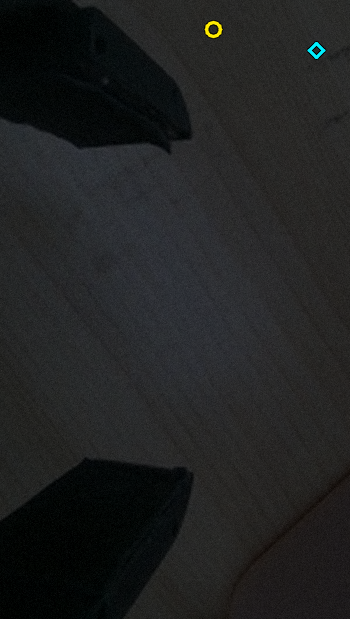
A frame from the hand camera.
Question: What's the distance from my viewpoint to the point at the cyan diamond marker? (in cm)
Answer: Approximately 17.5 centimetres

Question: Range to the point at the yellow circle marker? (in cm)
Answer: Approximately 16.3 centimetres

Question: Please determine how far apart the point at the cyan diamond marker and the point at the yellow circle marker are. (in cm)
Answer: Approximately 4.1 centimetres

